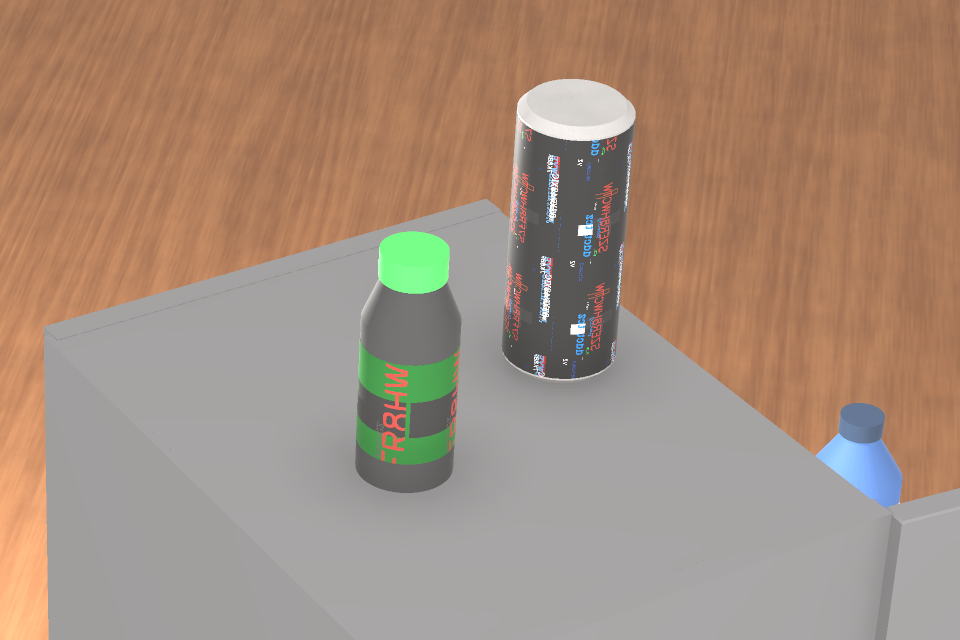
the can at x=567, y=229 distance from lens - 5.2 ft
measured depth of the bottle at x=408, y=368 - 5.0 ft
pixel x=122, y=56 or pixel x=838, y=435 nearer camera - Pixel x=838, y=435
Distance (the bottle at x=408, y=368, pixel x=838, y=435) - 3.0 ft
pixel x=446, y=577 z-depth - 4.9 ft
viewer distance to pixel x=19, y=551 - 8.0 ft
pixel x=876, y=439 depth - 7.7 ft
